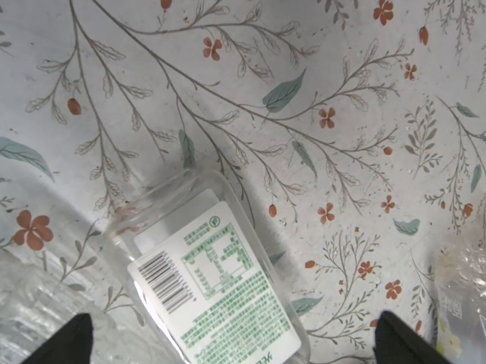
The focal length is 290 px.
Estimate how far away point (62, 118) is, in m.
0.15
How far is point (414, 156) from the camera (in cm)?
22.1
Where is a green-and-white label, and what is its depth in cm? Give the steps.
Pixel: (202, 284)
Opposite edges: (174, 339), (265, 275)
Size in the image = sqrt((265 - 174)^2 + (339 - 275)^2) = 111 px
Actual size: about 5.3 cm
Depth = focal length * actual size / size in the image = 290 * 5.3 / 111 = 13.8 cm
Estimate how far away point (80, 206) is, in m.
0.16
